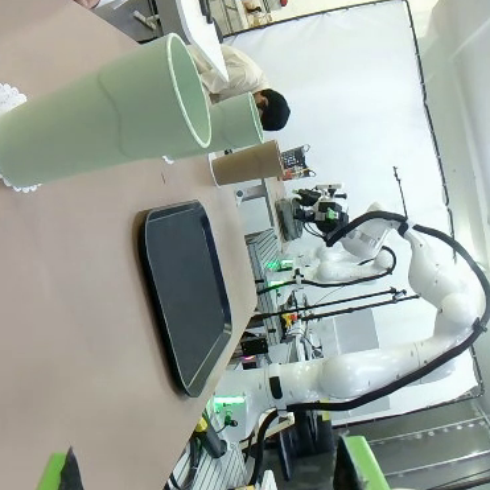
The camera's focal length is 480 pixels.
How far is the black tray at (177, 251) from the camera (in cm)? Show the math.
Real size ≈ 27.5 cm
Opposite edges: (166, 207), (208, 375)
Size in the image = √((208 - 166)² + (375 - 207)²) = 173 px
Distance = focal length × real size / size in the image = 480 × 27.5 / 173 = 76.3 cm
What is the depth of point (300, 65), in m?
3.289
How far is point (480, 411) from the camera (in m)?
4.158
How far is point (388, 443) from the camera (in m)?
4.146
